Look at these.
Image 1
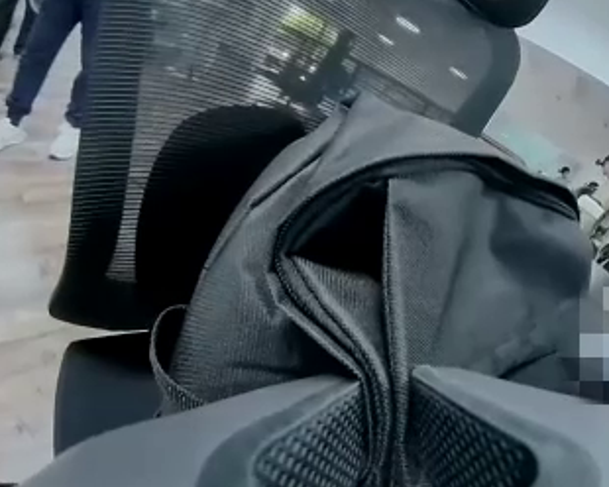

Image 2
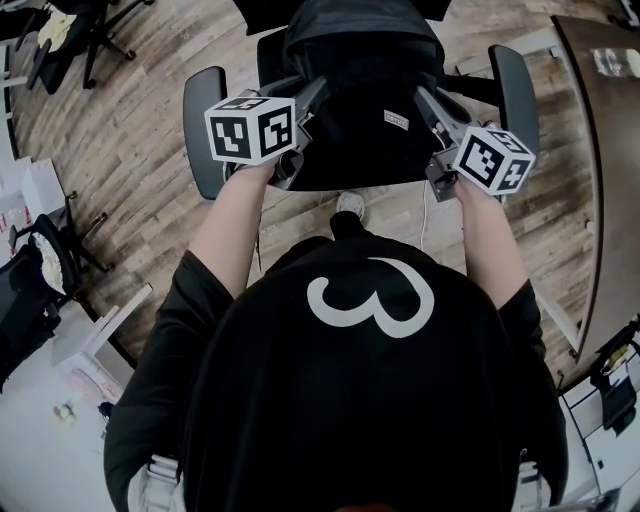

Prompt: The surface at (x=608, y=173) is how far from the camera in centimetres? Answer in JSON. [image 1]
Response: {"estimate_cm": 299.5}

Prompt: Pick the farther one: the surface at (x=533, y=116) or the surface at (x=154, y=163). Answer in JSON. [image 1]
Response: {"estimate": "surface at (x=533, y=116)"}

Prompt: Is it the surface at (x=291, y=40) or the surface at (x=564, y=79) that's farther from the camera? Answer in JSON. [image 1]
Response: {"estimate": "surface at (x=564, y=79)"}

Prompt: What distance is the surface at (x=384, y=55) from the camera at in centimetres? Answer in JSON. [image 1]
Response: {"estimate_cm": 28.6}

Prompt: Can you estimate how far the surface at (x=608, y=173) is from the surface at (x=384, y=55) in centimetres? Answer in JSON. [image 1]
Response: {"estimate_cm": 537.5}

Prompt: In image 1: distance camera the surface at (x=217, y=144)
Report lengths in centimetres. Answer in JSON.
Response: {"estimate_cm": 26.0}

